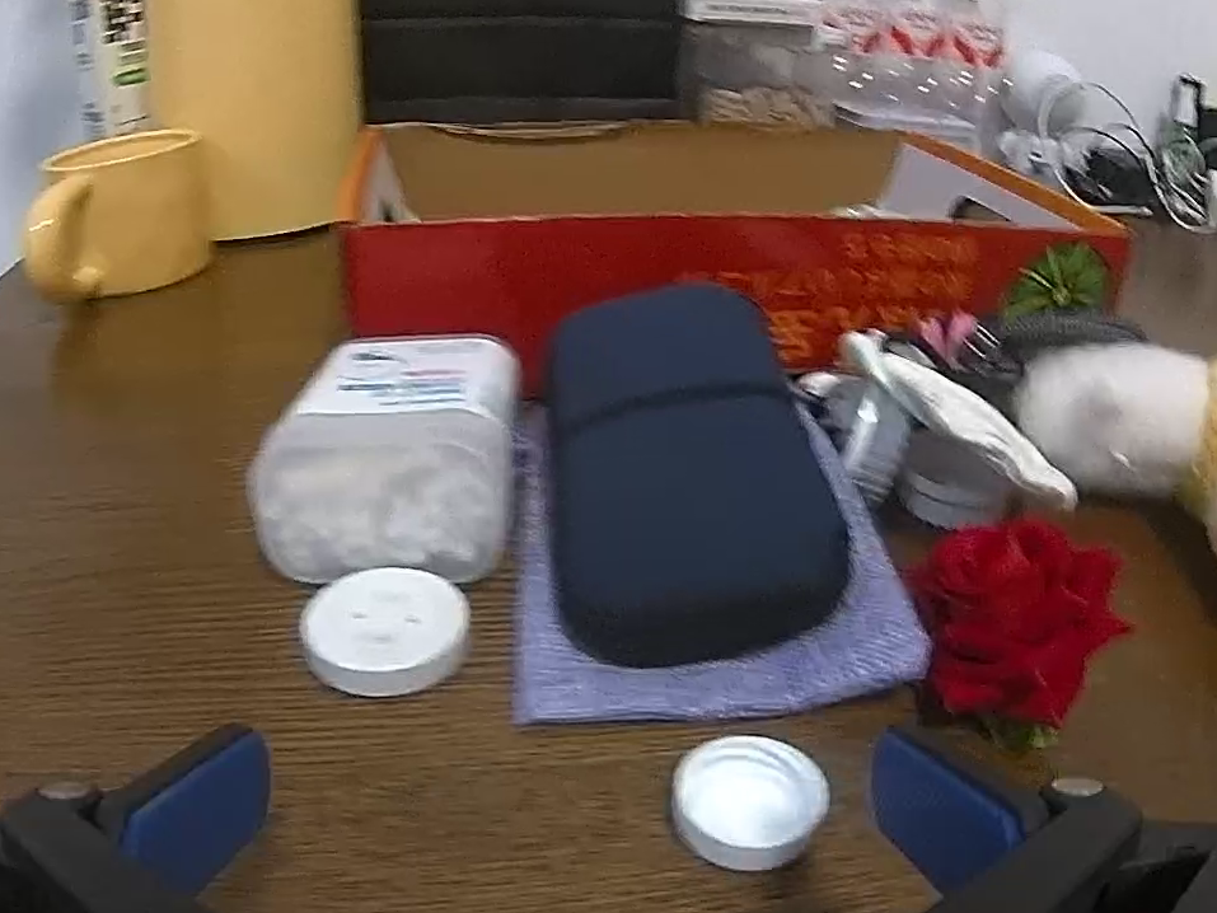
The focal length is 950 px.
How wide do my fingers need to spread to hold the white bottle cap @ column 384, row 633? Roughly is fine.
approx. 4 centimeters
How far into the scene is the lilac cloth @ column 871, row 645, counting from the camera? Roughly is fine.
approx. 22 centimeters
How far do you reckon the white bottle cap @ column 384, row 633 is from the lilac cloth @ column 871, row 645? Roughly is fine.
approx. 12 centimeters
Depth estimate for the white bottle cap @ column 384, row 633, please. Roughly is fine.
approx. 23 centimeters
